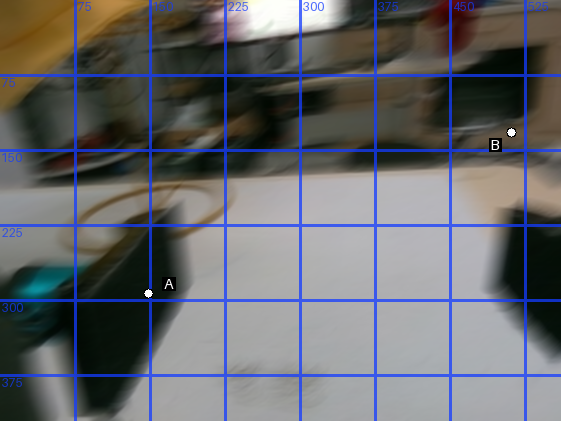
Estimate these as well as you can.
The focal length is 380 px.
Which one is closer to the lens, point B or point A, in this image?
Of the two, point B and point A, the one nearest the camera is point A.

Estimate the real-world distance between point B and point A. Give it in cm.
Point B and point A sit about 275.4 centimeters from each other.

